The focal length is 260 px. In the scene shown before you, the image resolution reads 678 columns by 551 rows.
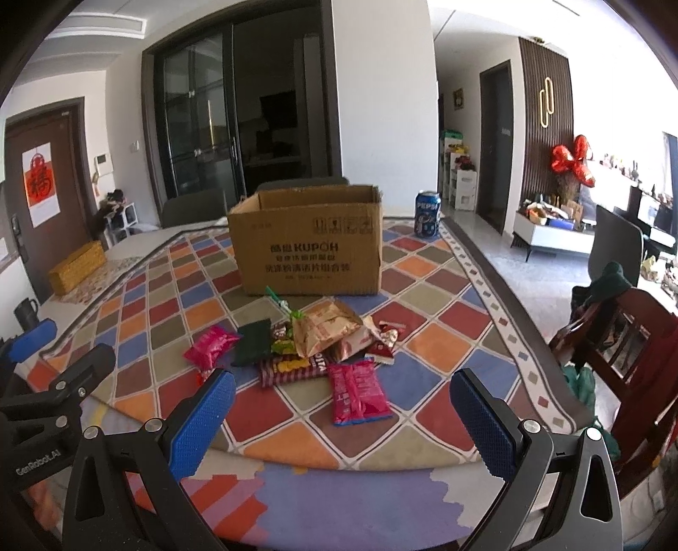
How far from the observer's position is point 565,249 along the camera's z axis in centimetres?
182.6

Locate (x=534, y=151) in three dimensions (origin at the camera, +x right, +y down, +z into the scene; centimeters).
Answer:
(183.3, -134.6, 172.9)

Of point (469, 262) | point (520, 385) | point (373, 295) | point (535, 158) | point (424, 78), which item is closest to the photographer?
point (520, 385)

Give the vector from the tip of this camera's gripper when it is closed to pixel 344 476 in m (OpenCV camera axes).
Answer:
(0.001, 0.122, 0.056)

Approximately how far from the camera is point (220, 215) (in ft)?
3.303

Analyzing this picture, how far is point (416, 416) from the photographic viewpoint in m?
0.227

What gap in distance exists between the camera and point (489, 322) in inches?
13.34

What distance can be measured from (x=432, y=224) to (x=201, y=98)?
75.38 inches

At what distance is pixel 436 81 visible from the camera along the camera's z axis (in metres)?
1.095

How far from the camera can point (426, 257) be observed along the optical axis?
0.523m

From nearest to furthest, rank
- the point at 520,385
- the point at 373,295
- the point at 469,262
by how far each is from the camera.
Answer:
the point at 520,385 → the point at 373,295 → the point at 469,262

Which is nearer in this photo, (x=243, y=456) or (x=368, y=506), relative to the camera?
(x=368, y=506)

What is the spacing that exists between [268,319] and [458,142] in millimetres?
4263

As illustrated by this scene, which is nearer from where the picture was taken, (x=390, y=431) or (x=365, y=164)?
(x=390, y=431)

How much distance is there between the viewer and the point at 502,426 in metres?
0.063

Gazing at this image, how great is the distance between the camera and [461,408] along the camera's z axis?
92 millimetres

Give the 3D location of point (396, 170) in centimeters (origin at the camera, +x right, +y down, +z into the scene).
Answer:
(32.8, -73.9, 144.2)

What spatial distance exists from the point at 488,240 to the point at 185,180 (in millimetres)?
2922

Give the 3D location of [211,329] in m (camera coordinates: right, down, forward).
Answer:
(-0.180, 0.051, 0.325)

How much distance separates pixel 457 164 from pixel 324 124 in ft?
8.608

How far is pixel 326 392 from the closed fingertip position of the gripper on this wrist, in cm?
15.8

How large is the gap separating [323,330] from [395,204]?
57.07 inches

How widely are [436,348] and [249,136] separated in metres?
2.226

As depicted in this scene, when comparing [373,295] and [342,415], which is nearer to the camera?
[342,415]

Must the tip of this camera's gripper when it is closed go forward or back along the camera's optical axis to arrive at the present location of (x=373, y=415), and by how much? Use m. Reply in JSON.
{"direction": "forward", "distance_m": 0.102}

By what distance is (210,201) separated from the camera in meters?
0.997

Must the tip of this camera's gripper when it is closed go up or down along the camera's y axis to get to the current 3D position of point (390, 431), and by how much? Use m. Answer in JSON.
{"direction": "down", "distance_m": 0.093}
